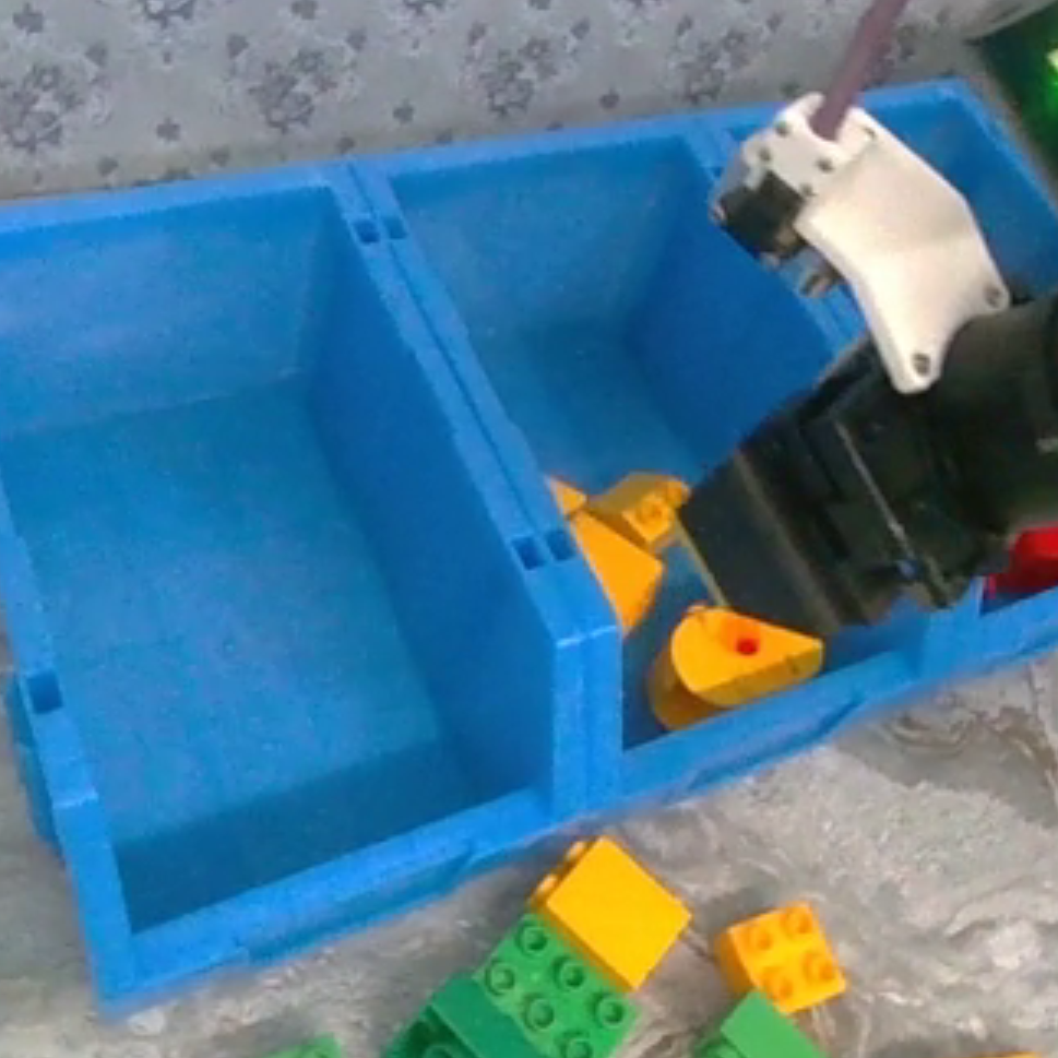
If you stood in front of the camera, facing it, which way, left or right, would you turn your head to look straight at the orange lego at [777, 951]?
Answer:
Left.
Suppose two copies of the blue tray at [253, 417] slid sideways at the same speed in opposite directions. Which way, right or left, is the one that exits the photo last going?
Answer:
Right.
